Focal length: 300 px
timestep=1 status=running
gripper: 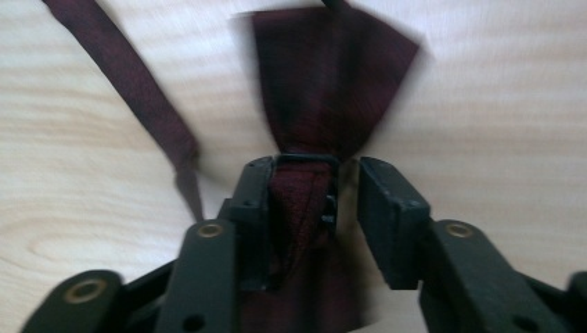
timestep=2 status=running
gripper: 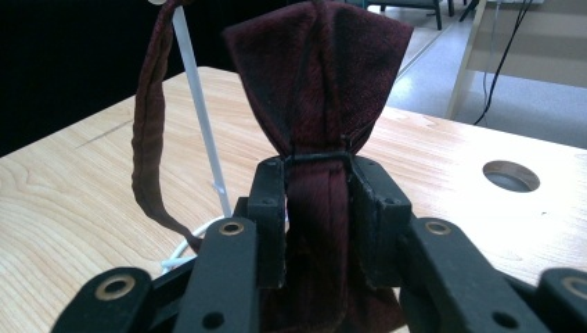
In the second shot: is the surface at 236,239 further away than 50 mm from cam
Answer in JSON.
{"answer": true}
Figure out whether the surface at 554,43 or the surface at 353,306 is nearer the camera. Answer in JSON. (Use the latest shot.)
{"answer": "surface at 353,306"}
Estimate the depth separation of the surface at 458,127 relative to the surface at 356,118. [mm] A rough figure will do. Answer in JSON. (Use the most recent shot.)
{"answer_mm": 282}
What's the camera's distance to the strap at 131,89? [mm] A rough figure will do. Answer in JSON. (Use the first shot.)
{"answer_mm": 113}
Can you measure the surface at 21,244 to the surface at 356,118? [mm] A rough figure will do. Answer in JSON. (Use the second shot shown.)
{"answer_mm": 335}
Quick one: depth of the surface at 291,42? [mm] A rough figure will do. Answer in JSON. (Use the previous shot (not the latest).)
{"answer_mm": 88}
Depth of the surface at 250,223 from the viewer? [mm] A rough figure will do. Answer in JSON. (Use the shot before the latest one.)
{"answer_mm": 73}
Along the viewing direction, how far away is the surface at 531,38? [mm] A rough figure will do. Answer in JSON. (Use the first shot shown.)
{"answer_mm": 101}
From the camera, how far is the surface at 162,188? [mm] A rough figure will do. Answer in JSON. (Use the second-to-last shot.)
{"answer_mm": 120}
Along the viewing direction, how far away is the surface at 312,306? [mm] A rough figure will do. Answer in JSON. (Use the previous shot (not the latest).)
{"answer_mm": 93}
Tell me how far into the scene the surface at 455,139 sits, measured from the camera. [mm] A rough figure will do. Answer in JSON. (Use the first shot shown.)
{"answer_mm": 109}
